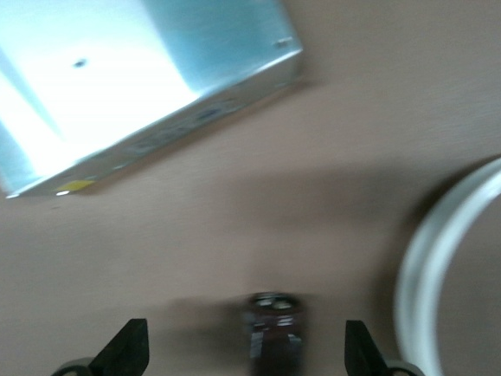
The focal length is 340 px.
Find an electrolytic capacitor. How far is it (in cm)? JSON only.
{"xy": [273, 347], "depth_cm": 15.4}
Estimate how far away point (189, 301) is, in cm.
17.7
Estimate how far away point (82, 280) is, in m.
0.18
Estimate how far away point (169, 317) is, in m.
0.18
